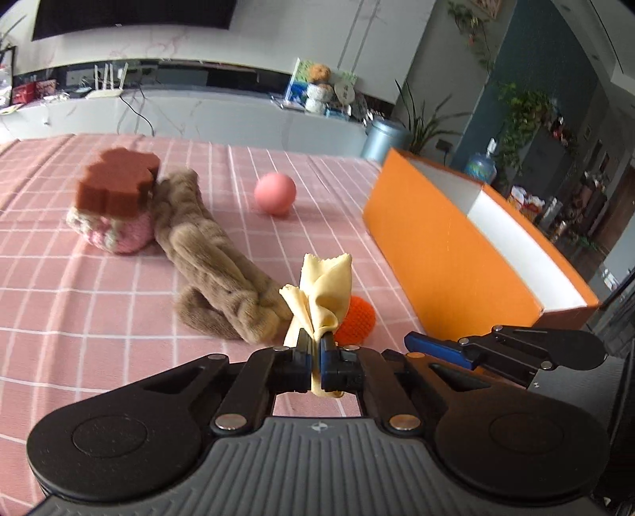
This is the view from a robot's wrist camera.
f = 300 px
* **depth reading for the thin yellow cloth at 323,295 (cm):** 13.5
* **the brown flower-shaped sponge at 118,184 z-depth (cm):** 21.3
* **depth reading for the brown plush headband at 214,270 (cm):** 18.8
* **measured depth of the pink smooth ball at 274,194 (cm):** 34.5
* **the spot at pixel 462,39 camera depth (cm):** 145.1
